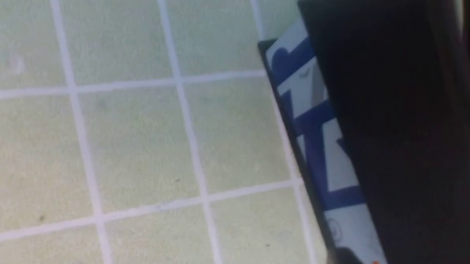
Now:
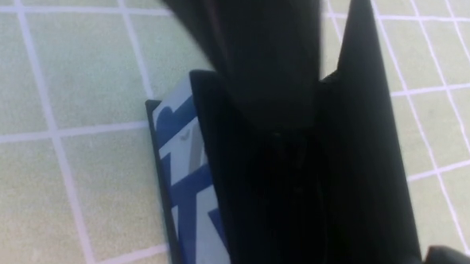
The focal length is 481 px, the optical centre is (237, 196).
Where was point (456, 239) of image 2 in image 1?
out of view
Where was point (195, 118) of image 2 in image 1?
moved
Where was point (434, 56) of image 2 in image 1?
out of view
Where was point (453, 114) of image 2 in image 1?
out of view
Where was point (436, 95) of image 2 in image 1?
out of view
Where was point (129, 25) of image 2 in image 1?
out of view
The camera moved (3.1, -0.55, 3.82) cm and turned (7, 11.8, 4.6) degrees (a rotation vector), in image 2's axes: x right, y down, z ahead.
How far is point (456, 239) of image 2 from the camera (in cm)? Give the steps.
Same point in image 1: out of view, so can't triangulate
Depth ≈ 27.6 cm
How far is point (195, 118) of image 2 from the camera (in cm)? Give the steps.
Same point in image 1: it moved, so can't triangulate
Depth ≈ 15.1 cm
